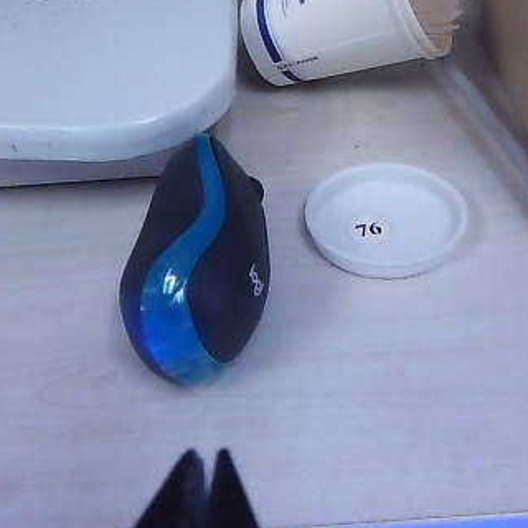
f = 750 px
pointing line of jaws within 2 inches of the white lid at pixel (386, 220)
No.
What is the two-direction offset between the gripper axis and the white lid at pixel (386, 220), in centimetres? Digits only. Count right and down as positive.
[5.0, 10.9]
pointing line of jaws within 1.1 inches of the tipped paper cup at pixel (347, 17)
No.
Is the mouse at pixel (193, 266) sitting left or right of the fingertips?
left
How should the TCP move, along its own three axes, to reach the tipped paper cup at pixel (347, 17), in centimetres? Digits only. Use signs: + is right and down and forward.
[3.4, 4.7, 28.1]
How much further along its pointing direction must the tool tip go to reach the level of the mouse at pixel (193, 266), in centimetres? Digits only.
12.8
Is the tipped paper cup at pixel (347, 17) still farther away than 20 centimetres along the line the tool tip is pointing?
Yes.
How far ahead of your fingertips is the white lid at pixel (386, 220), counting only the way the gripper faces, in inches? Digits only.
7.9
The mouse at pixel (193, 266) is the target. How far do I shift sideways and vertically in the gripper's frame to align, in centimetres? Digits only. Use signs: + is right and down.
[-2.2, 7.5]
